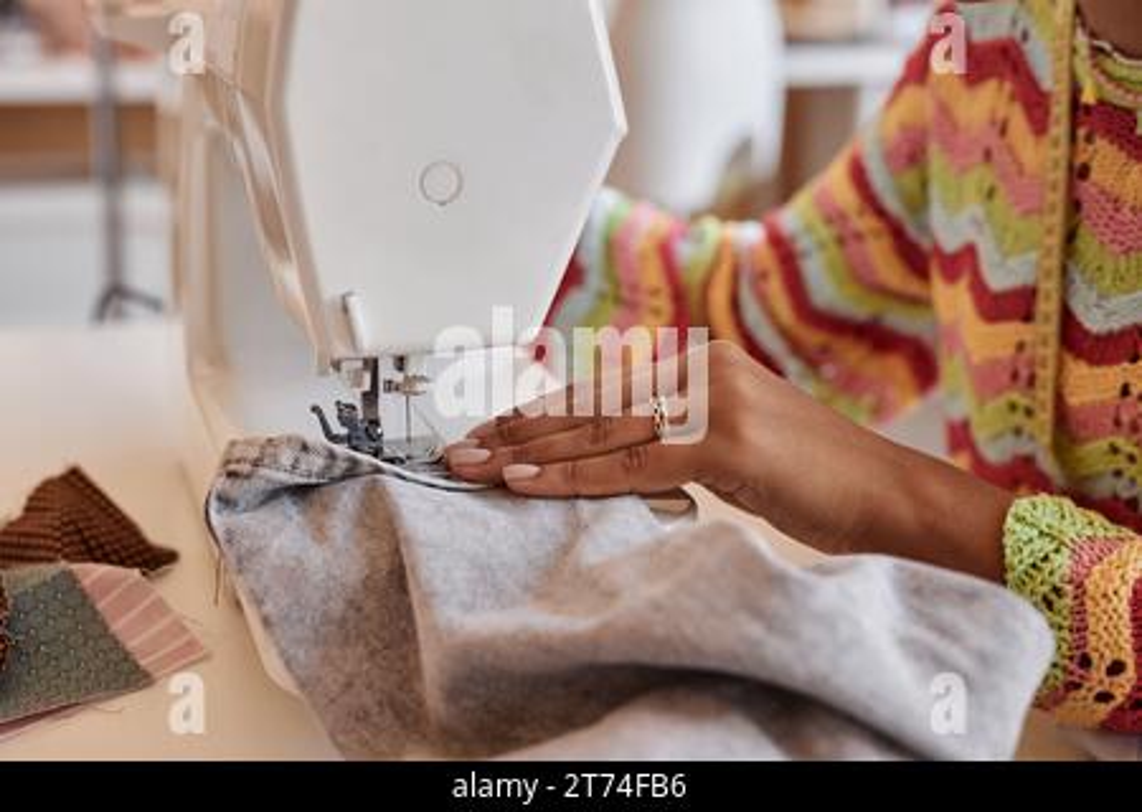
Relative to the camera, the green knit cuff near 1049,562 sits at a depth of 97 cm.
